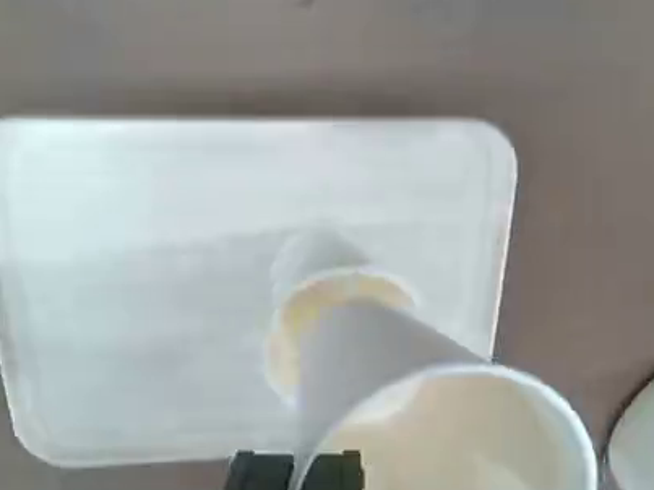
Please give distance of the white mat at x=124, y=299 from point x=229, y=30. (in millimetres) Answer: About 162 millimetres.
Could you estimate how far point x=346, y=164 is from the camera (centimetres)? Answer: The depth is 35.8 centimetres.
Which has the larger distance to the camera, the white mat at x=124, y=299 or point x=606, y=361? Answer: It's point x=606, y=361.
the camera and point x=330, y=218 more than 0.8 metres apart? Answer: no
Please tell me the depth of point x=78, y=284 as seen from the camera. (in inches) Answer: I'd estimate 14.3 inches.
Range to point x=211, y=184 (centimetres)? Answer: Its depth is about 35.3 centimetres.
